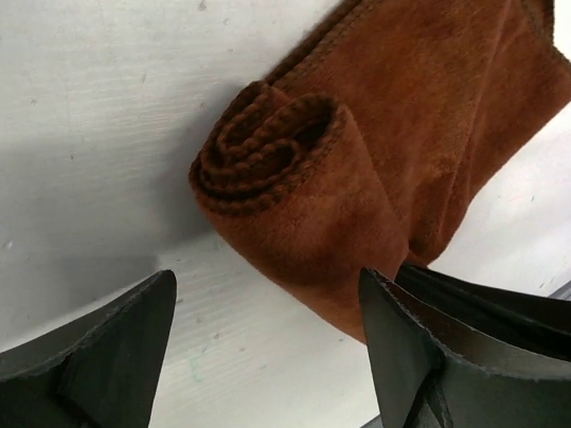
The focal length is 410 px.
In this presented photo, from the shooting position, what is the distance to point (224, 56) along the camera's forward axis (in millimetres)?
140

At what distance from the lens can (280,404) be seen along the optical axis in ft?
0.811

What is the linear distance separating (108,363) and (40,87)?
0.077m

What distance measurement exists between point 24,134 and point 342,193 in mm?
101

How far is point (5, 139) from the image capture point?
11.4 centimetres

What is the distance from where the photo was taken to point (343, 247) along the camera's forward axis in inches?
6.46

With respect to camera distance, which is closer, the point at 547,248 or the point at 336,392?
the point at 336,392

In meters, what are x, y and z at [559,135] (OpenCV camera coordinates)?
(0.217, -0.062, 0.319)

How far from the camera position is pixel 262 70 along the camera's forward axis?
15.0 cm

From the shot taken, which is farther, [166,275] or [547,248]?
[547,248]

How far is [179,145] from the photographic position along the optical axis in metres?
0.144

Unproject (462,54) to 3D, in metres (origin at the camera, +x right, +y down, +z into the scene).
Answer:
(0.078, -0.070, 0.179)

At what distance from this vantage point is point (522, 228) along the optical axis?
354 mm

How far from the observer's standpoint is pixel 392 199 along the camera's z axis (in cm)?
20.2

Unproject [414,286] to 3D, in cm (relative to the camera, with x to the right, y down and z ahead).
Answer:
(6.3, 3.5, 19.9)

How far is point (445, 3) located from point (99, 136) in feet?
0.465

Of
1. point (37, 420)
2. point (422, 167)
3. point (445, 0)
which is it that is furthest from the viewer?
point (422, 167)

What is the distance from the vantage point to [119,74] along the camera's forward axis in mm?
123

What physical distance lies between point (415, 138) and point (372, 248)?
0.059 meters

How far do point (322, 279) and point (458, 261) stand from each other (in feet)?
0.594

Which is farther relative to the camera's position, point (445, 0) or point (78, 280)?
point (445, 0)

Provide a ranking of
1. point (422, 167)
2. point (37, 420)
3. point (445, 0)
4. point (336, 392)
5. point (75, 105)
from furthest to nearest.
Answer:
point (336, 392) > point (422, 167) > point (445, 0) > point (75, 105) > point (37, 420)
